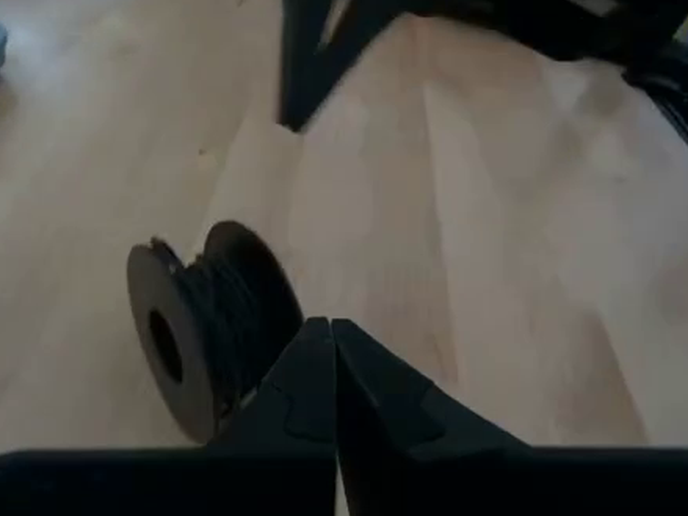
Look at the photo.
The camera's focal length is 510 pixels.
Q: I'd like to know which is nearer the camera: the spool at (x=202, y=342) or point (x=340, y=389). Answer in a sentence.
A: The nearer to the camera, of the spool at (x=202, y=342) and point (x=340, y=389), is point (x=340, y=389).
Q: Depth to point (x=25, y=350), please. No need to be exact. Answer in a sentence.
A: From the look of it, point (x=25, y=350) is 18 cm from the camera.
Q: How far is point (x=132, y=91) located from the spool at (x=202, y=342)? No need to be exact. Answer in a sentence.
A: Between point (x=132, y=91) and the spool at (x=202, y=342), the distance is 24 cm.
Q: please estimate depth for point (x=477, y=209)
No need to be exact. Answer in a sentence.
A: In this image, the depth of point (x=477, y=209) is roughly 33 cm.
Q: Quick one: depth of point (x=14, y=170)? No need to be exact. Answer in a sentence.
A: The z-distance from the camera to point (x=14, y=170) is 24 cm.
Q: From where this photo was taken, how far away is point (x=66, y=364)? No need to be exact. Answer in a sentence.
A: The depth of point (x=66, y=364) is 18 cm.
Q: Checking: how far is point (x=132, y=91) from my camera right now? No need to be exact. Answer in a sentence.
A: The range from the camera to point (x=132, y=91) is 32 cm.
